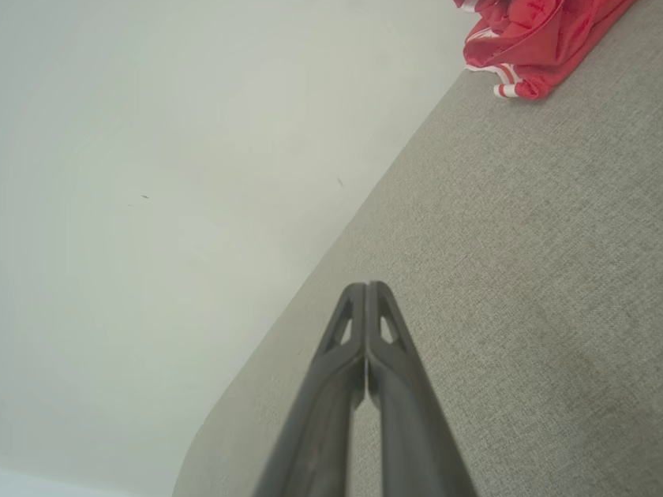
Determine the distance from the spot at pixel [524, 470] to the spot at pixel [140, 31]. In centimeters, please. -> 65.5
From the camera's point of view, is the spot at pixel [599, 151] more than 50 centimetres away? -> No.
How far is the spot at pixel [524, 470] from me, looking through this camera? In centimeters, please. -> 15.2
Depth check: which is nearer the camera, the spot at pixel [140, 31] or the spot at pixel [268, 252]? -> spot at pixel [140, 31]
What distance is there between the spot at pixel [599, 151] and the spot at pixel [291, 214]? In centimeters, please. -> 51.4
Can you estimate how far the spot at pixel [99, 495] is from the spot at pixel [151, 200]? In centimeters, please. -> 85.8
